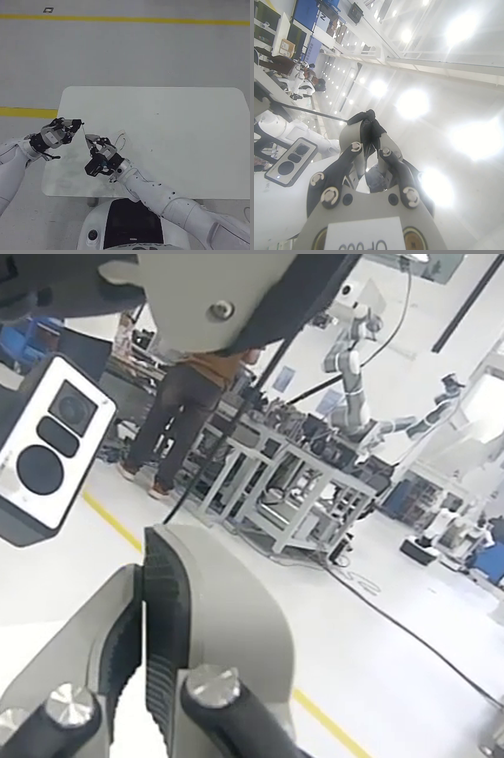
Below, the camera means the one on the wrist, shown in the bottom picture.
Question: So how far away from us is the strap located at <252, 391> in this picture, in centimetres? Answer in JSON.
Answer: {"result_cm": 397.2}

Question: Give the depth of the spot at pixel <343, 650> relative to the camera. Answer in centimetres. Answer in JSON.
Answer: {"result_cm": 315.4}

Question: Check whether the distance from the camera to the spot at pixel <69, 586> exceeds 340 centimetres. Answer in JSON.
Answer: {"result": false}

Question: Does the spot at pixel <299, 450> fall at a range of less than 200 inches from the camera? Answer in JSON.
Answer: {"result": true}

